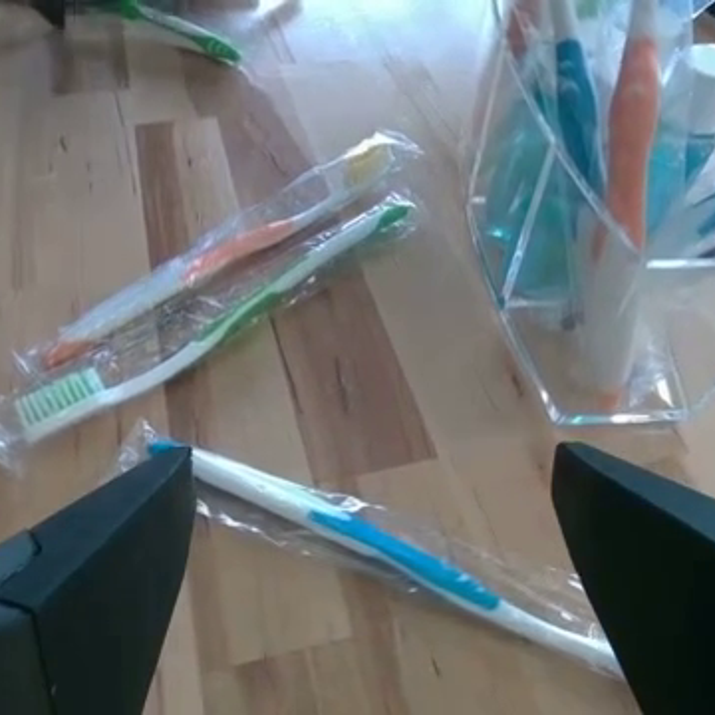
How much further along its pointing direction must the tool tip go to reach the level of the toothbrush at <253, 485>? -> Around 8.1 centimetres forward.
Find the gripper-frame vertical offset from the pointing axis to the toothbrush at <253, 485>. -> The gripper should go 5.4 centimetres down.
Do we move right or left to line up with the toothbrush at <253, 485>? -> That's left.
